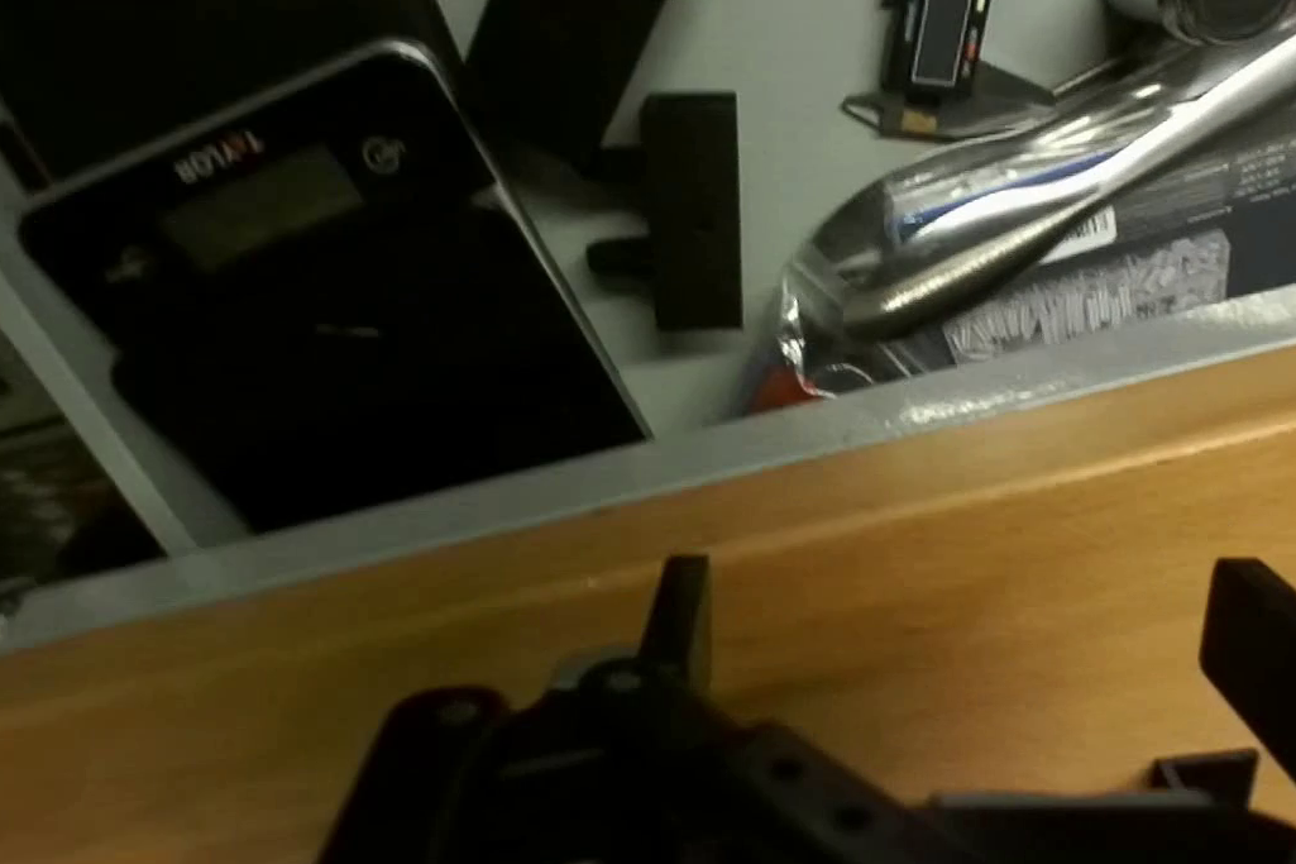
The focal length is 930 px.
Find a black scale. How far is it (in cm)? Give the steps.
Pixel: (290, 254)
Edges: (151, 427), (521, 214)
Size in pixels = √((521 - 151)² + (427 - 214)²) = 427 px
Actual size ≈ 15.5 cm
Depth = focal length × actual size / size in pixels = 930 × 15.5 / 427 = 33.8 cm
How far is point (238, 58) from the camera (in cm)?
28.3
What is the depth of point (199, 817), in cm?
27.6
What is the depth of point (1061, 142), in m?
0.320
